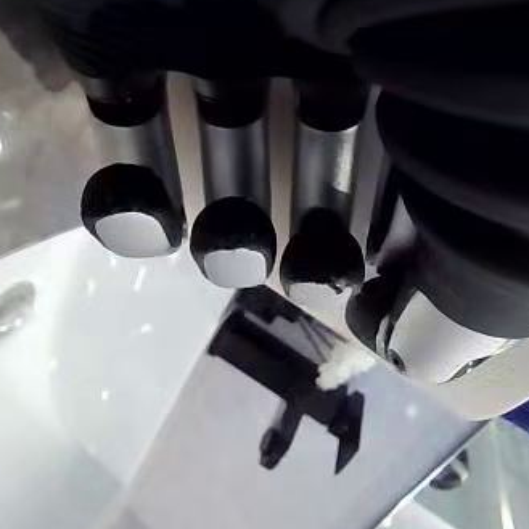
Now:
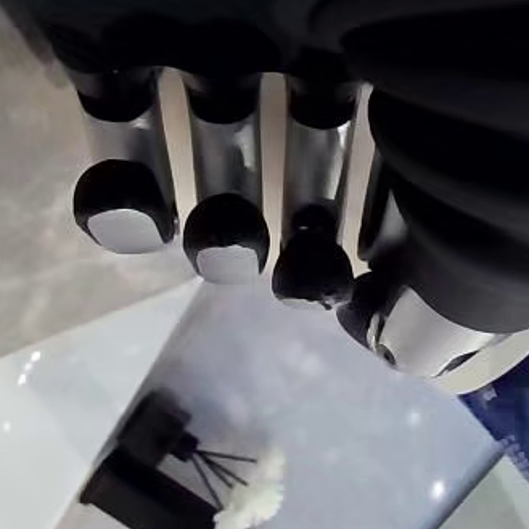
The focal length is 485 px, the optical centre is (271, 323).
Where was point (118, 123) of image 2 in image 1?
on the gripper
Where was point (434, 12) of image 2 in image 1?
on the gripper
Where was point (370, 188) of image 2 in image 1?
on the gripper
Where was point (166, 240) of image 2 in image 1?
on the gripper
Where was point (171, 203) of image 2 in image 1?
on the gripper
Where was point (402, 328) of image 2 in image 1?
on the gripper
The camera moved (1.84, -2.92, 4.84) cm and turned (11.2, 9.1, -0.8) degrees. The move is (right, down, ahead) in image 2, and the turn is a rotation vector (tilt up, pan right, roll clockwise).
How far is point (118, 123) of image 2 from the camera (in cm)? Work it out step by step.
In image 1: it moves with the camera, so can't triangulate
Estimated depth ≈ 9.4 cm
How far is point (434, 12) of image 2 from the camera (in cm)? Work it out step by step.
In image 1: it moves with the camera, so can't triangulate
Estimated depth ≈ 4.7 cm
